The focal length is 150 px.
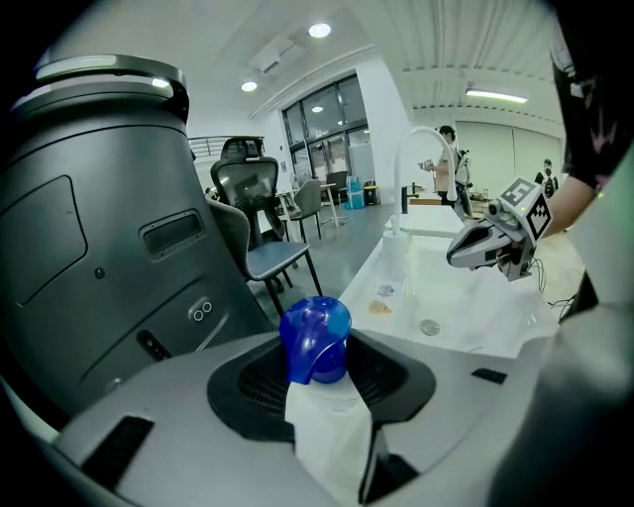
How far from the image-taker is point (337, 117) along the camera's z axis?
3957 mm

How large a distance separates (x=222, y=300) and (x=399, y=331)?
1.233ft

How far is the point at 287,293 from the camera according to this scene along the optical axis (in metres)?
1.16

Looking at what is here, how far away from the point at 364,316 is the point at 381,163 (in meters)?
4.61

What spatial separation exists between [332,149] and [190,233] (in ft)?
19.00

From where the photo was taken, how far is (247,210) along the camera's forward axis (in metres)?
0.97

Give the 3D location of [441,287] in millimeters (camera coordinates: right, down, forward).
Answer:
(310, 80, 311)

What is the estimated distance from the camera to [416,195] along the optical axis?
0.81 m

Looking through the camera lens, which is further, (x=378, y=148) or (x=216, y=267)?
(x=378, y=148)

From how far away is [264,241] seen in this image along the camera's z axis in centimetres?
108.6

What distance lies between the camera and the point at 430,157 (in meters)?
2.75

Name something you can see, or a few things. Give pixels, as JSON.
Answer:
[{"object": "blue cap", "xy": [315, 338]}, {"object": "tall dark grey machine", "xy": [99, 249]}]

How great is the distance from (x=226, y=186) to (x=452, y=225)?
1284 millimetres

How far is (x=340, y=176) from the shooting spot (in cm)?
274.8

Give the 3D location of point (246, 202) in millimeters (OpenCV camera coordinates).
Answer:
(-498, -369, 941)

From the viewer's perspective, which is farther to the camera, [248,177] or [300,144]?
[300,144]

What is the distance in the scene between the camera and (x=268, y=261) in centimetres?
71.7

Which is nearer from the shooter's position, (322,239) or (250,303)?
(250,303)
